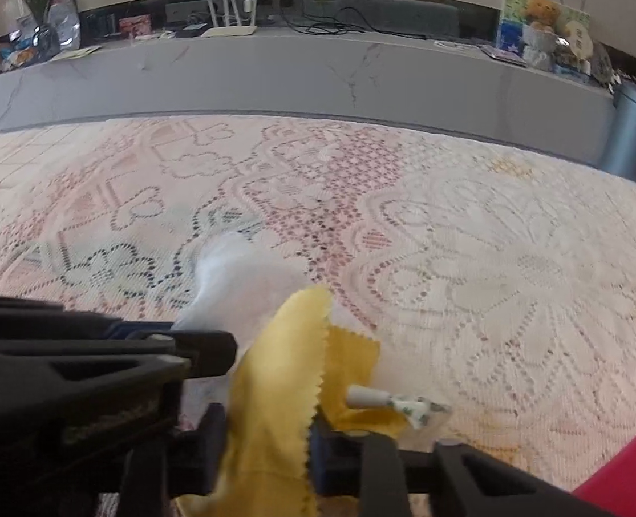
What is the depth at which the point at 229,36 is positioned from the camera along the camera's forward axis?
1.374m

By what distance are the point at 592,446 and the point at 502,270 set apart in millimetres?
116

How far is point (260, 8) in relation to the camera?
1.482m

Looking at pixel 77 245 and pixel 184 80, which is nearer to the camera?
pixel 77 245

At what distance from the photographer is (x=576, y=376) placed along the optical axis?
179 mm

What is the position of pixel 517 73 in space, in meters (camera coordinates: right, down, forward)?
(0.707, -0.656, 1.284)

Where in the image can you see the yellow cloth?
[272, 413]

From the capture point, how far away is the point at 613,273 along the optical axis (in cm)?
24.4

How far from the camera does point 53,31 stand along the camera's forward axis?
1.492m

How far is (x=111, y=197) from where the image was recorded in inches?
11.39

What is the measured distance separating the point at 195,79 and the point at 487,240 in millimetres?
1504

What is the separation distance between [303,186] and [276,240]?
0.212ft

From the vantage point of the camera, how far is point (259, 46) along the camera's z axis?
54.47 inches

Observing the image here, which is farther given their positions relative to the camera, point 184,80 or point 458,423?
point 184,80

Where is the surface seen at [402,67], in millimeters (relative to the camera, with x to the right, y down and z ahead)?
(304, -661, 1360)

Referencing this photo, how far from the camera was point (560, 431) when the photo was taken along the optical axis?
0.510 feet

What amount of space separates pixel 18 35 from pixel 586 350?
235.1 cm

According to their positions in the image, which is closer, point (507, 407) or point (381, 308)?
point (507, 407)
